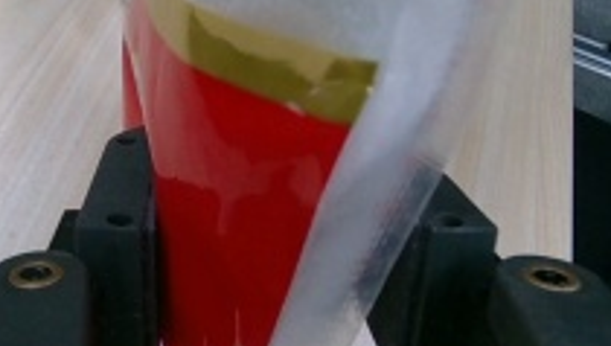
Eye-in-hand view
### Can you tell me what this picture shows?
A close-up from a gripper's camera shows a shiny red, gold and translucent package between two black jaws, above a pale wood-grain surface.

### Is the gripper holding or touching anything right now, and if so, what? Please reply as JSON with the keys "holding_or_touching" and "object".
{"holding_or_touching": true, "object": "a red package with a gold band and a translucent edge"}

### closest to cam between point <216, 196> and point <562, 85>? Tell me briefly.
Pretty sure it's point <216, 196>.

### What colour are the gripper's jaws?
Black or dark grey

